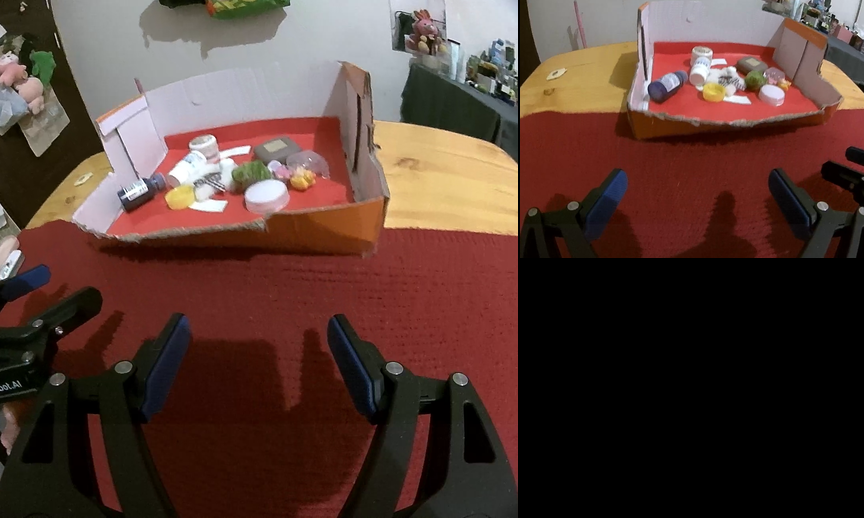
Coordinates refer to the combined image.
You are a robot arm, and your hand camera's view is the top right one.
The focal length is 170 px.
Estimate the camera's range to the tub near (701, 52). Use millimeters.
About 261 millimeters
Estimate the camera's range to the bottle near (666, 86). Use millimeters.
About 200 millimeters
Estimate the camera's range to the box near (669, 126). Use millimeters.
About 151 millimeters
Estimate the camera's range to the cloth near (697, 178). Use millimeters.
About 149 millimeters
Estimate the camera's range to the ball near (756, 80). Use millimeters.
About 232 millimeters
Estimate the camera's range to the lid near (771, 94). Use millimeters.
About 225 millimeters
